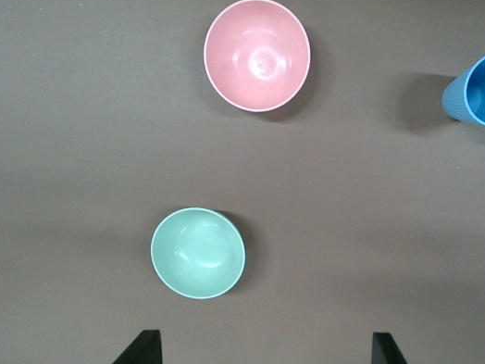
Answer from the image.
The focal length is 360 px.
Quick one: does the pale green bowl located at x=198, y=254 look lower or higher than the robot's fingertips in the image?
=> In the image, the pale green bowl located at x=198, y=254 appears higher than the robot's fingertips.
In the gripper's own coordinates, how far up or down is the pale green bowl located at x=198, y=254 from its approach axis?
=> You'd move 55 millimetres down.
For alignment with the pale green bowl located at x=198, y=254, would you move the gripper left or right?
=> Left for the pale green bowl located at x=198, y=254.
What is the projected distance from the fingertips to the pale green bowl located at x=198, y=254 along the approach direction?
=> About 394 millimetres.
